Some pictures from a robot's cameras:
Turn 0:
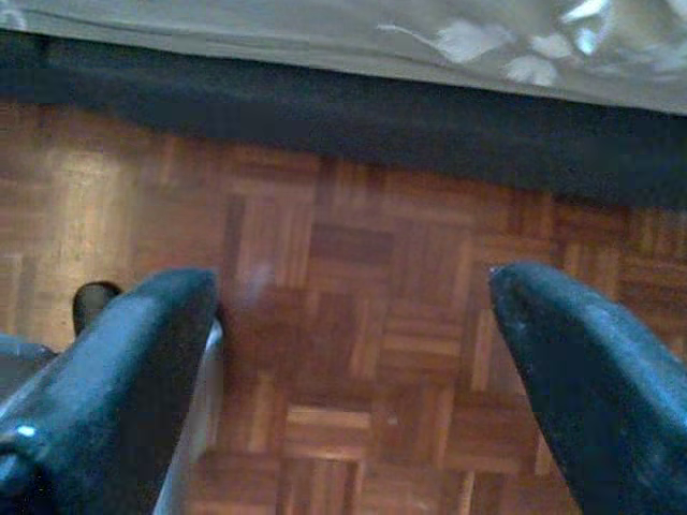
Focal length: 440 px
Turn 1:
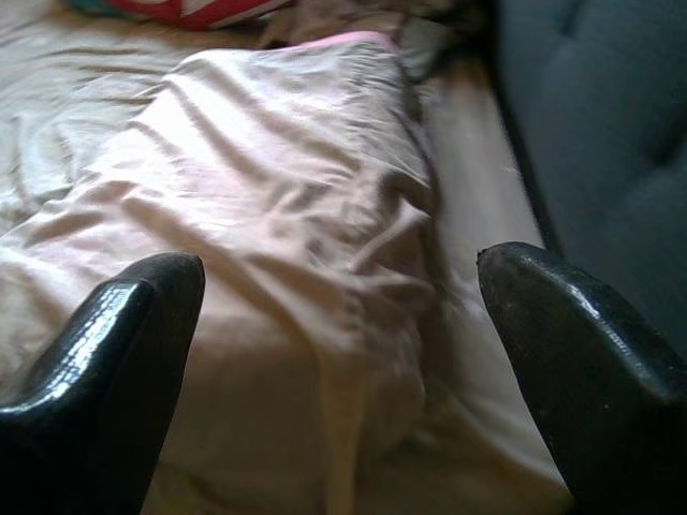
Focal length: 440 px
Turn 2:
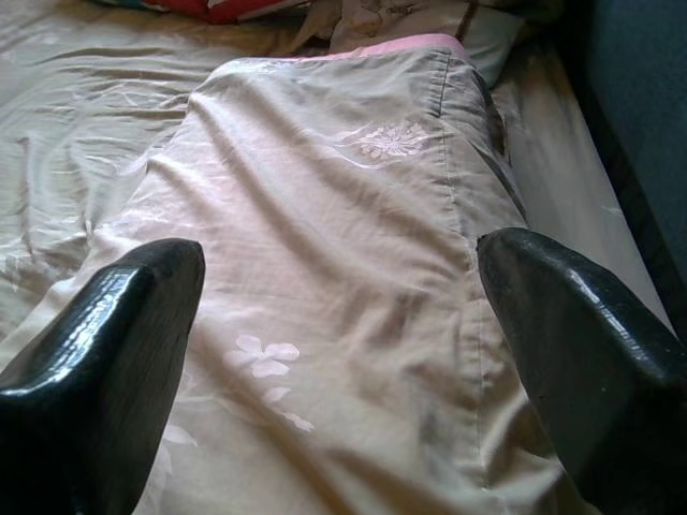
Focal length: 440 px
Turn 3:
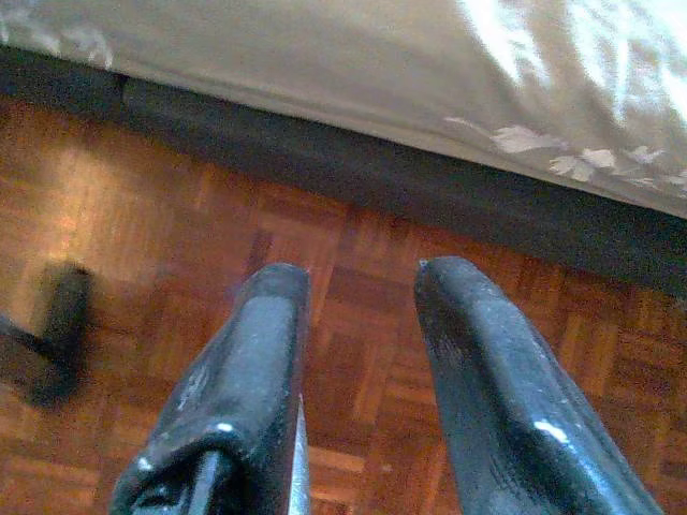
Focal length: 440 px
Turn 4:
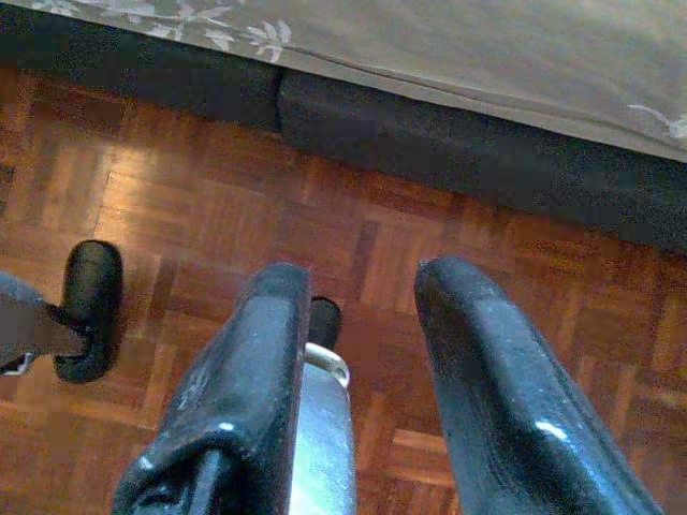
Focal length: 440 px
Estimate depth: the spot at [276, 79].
roughly 0.455 m
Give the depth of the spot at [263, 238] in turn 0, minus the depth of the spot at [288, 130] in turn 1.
0.192 m
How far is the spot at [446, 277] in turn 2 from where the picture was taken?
roughly 0.277 m
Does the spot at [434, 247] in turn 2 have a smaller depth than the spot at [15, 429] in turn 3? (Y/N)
Y
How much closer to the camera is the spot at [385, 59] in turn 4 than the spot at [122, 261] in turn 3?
0.293 m
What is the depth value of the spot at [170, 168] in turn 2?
roughly 0.433 m
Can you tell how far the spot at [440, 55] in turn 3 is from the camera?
roughly 0.315 m
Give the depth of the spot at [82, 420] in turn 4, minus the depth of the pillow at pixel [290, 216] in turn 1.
0.294 m
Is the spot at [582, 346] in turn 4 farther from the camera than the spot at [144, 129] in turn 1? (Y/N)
Y
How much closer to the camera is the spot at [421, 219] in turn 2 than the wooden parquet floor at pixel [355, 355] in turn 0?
0.371 m
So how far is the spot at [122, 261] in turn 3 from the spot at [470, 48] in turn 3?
roughly 0.591 m
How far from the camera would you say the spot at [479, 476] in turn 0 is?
roughly 0.729 m
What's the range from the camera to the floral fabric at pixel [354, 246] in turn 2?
roughly 0.311 m
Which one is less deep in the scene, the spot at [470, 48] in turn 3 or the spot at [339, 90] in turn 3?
the spot at [470, 48] in turn 3
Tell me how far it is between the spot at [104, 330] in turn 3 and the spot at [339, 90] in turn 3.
roughly 0.544 m
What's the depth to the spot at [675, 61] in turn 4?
roughly 0.330 m
